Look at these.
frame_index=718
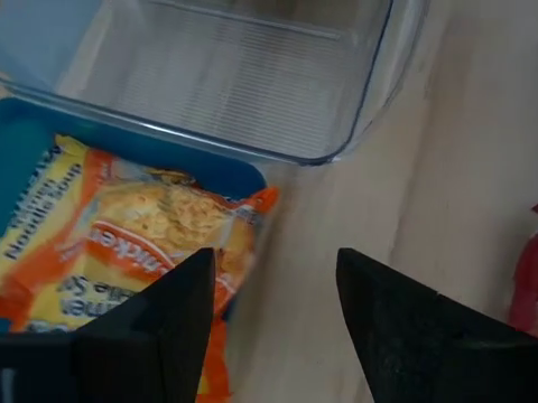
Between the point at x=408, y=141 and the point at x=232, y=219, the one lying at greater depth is the point at x=408, y=141.
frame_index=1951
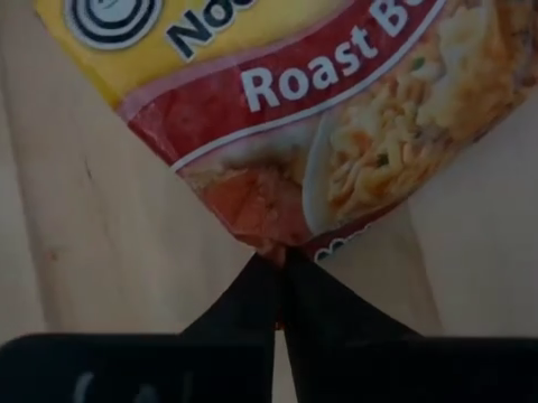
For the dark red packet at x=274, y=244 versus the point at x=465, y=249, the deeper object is the point at x=465, y=249.
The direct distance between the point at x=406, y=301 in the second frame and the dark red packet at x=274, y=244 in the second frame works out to 0.05 meters.
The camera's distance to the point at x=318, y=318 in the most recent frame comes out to 0.07 meters.
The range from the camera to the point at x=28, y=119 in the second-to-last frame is 0.23 meters.
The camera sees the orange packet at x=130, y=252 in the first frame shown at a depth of 0.16 meters.
